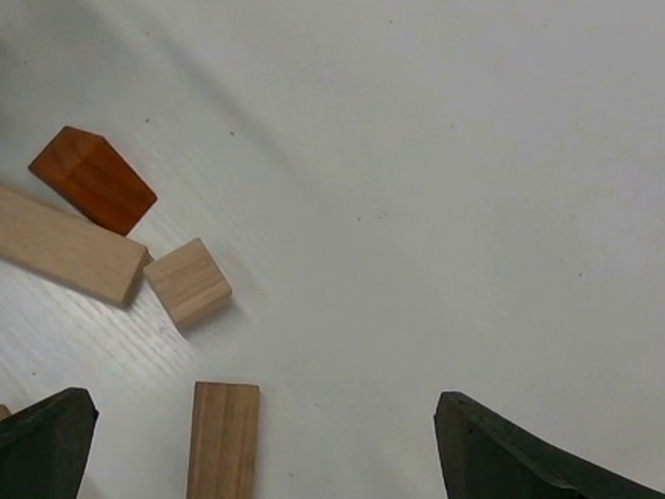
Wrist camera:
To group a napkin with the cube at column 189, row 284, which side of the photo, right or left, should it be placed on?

left

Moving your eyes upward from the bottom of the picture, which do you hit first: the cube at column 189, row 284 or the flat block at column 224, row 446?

the flat block

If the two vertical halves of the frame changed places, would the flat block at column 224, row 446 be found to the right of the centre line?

yes

